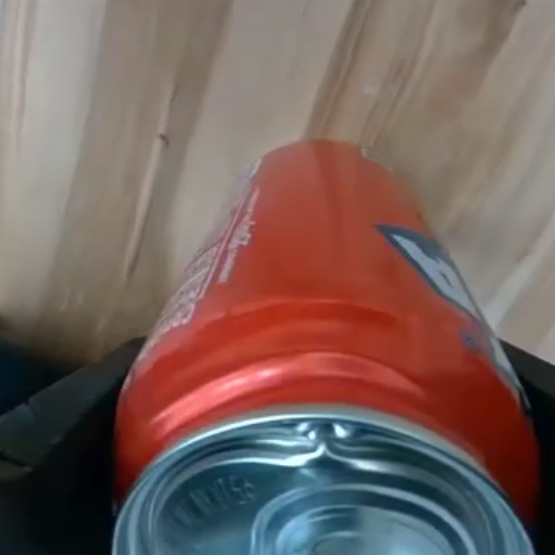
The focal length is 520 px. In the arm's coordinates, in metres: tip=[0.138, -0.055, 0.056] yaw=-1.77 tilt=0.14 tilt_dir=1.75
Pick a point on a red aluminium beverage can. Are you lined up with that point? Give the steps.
Red aluminium beverage can: pixel (325, 432)
Where the gripper would land: (307, 361)
Offset right in the picture ~ 0.004 m
Offset up in the picture ~ 0.020 m (measured parallel to the ground, though from here the point appears below the landing spot)
Picture right, in the arm's axes = (cos(yaw), sin(yaw)) = (cos(-1.77), sin(-1.77)) = (-0.198, -0.980)
Picture up, in the arm's axes = (-sin(yaw), cos(yaw)) = (0.980, -0.198)
Move = offset right * picture right + offset up * picture up = 0.004 * (-0.198, -0.980) + 0.020 * (0.980, -0.198) = (0.019, -0.008) m
New position = tip + move = (0.138, -0.055) + (0.019, -0.008) = (0.157, -0.063) m
Length of the move = sqrt(0.019**2 + (-0.008)**2) = 0.021 m
Lined up (within 0.02 m)? 0.021 >= 0.02, so no
